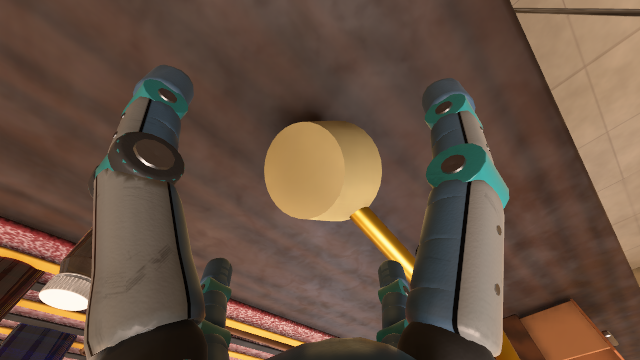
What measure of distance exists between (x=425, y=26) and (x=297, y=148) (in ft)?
0.438

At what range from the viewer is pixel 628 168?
131.8 centimetres

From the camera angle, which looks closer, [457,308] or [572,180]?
[457,308]

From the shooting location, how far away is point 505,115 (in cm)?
23.5

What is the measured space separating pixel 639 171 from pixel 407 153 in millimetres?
1943

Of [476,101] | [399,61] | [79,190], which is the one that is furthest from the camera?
[79,190]

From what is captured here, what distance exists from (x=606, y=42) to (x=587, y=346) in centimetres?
113.9

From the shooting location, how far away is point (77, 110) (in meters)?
0.213

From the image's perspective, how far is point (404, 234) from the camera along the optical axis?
1.094 ft

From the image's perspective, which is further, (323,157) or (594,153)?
(594,153)

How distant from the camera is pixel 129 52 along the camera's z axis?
189 mm

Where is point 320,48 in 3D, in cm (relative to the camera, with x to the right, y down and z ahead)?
(0.0, -10.2, 19.3)

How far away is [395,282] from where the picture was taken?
0.135 m

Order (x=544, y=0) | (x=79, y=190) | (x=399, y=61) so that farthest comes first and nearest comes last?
(x=544, y=0), (x=79, y=190), (x=399, y=61)

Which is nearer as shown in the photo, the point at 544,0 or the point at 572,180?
the point at 572,180

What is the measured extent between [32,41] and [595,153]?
6.266 ft

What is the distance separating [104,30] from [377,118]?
0.721 ft

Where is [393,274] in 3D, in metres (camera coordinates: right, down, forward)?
(0.042, 0.054, 0.142)

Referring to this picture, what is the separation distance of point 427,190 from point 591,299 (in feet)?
1.596

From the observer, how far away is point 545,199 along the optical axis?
306 mm

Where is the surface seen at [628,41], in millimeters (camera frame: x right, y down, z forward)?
(1158, -520, 939)

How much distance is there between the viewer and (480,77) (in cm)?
21.3

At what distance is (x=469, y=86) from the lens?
21.7cm
